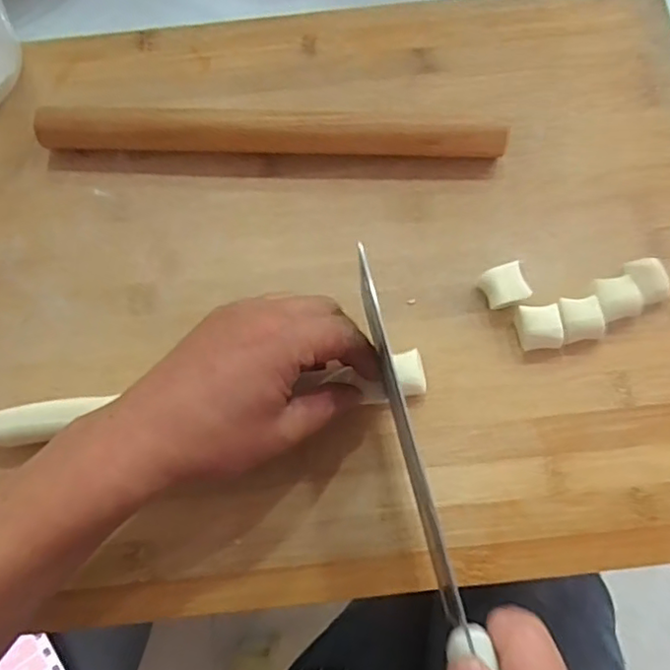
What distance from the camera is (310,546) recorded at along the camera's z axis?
330mm

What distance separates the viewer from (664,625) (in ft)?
3.26

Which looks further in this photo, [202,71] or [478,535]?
[202,71]

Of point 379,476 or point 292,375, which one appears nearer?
point 292,375

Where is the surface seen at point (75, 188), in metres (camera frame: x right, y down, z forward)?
(-0.174, -0.098, 0.404)

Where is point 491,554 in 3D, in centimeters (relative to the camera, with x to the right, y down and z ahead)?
(8.5, 11.9, 32.9)

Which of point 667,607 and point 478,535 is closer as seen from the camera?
point 478,535

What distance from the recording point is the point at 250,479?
342mm

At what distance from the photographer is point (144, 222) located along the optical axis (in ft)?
1.30

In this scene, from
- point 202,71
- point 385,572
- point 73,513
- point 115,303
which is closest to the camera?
point 73,513

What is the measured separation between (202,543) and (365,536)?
90 millimetres

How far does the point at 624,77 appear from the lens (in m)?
0.42

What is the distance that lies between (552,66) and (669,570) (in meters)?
0.94

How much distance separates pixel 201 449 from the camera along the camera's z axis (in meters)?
0.27

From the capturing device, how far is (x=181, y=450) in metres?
0.27

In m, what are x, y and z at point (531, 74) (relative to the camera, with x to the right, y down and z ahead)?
(0.137, -0.181, 0.420)

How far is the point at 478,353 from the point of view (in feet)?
1.19

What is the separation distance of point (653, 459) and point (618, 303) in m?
0.09

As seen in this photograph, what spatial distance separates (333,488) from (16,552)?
15.9cm

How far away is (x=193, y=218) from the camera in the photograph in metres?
0.40

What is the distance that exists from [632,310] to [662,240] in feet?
0.20

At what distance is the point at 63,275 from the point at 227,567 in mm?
207

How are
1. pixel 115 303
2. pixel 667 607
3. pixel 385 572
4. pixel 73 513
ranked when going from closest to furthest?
pixel 73 513, pixel 385 572, pixel 115 303, pixel 667 607
